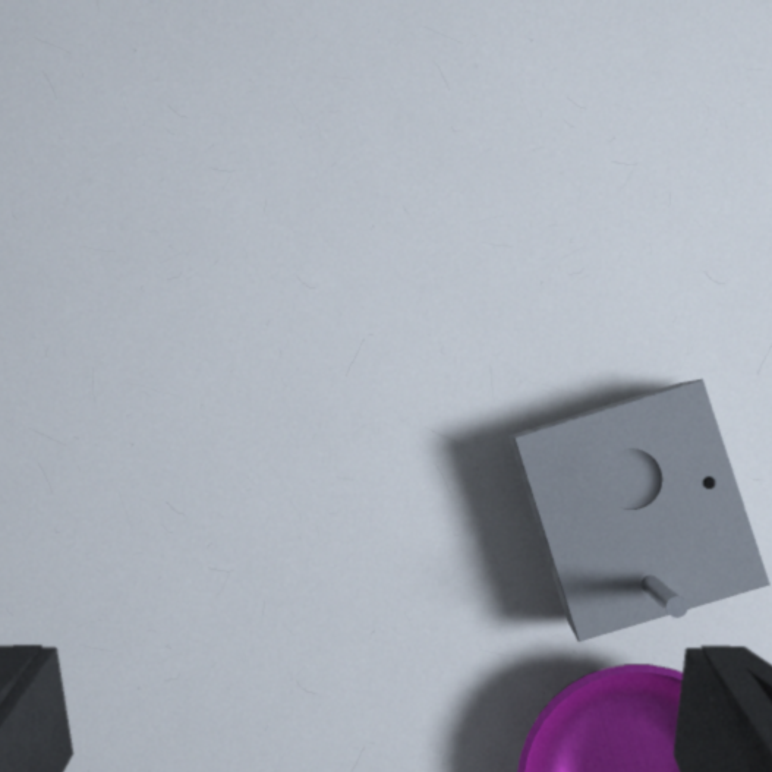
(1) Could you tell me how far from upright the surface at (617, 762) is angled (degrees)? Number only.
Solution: 90
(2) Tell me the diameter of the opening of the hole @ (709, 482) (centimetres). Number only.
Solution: 0.5
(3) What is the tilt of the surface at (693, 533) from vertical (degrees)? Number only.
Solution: 90
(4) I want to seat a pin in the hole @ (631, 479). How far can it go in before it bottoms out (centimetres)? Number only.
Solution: 0.3
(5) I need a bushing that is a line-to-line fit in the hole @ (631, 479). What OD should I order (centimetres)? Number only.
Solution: 2.3
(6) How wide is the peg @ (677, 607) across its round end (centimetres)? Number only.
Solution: 0.7
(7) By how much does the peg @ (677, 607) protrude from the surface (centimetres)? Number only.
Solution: 3.8
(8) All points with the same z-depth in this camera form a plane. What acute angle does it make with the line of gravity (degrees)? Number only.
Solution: 85
